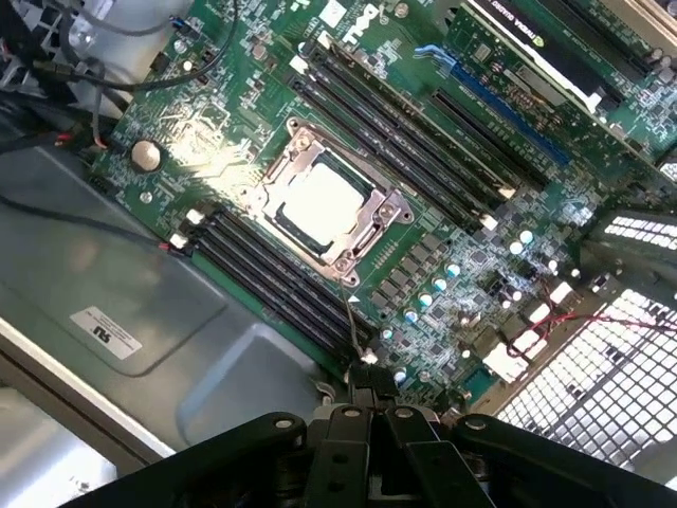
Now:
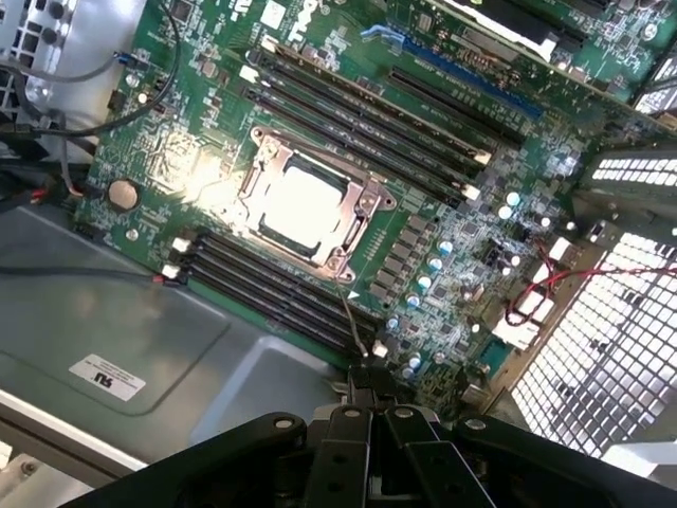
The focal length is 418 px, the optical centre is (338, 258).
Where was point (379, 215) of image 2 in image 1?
[395, 227]
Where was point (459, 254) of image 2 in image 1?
[464, 279]
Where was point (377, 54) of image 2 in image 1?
[424, 72]
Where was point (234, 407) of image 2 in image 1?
[221, 389]
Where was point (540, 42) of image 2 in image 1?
[588, 94]
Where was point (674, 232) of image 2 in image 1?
[675, 296]
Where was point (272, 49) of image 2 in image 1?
[327, 45]
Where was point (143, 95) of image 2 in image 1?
[188, 63]
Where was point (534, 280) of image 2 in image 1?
[531, 318]
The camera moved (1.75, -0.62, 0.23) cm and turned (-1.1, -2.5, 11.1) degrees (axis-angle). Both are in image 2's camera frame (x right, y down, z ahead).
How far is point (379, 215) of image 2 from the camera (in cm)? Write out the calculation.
Same point in image 1: (395, 227)
Lens distortion: small
With the camera's turn undone = (395, 227) rotated by (1.1, 2.5, -11.1) degrees = (406, 206)
Parallax in x = 406 - 379 = 27 px
Pixels from centre = 406 - 338 = 68 px
Depth = (focal length · move right - pixels from centre · move ahead) / parallax = (418 · 1.75 - 68 · 0.23) / 27 = (731.5 - 15.64) / 27 = 715.86 / 27 = 26.5 cm
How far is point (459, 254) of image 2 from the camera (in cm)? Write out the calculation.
Same point in image 1: (464, 279)
Lens distortion: small
With the camera's turn undone = (464, 279) rotated by (1.1, 2.5, -11.1) degrees = (485, 244)
Parallax in x = 485 - 459 = 26 px
Pixels from centre = 485 - 338 = 147 px
Depth = (focal length · move right - pixels from centre · move ahead) / parallax = (418 · 1.75 - 147 · 0.23) / 26 = (731.5 - 33.81) / 26 = 697.69 / 26 = 26.8 cm
